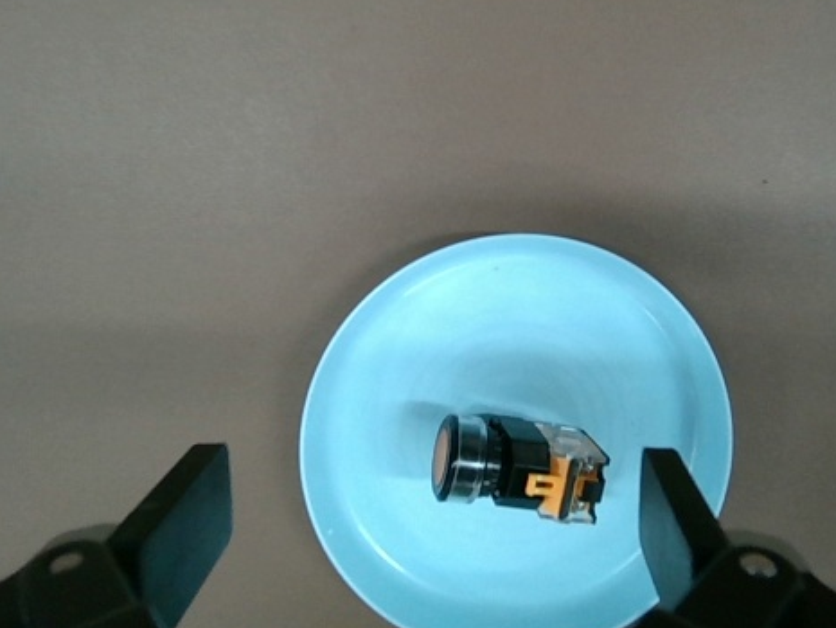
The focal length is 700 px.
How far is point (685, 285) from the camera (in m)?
0.317
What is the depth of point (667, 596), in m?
0.123
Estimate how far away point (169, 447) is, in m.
0.305
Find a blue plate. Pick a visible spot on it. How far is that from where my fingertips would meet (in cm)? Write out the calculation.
Where the fingertips would meet: pixel (434, 485), depth ≈ 16.4 cm
Blue plate: pixel (531, 326), depth ≈ 30.8 cm
Ahead = object depth - fingertip depth = 30.8 - 16.4 = 14.4 cm
Right of the fingertips ≈ 3.4 cm
Down from the fingertips ≈ -1.6 cm
Total distance = √(ahead² + right² + down²) = √(14.4² + 3.4² + (-1.6)²) = 14.9 cm
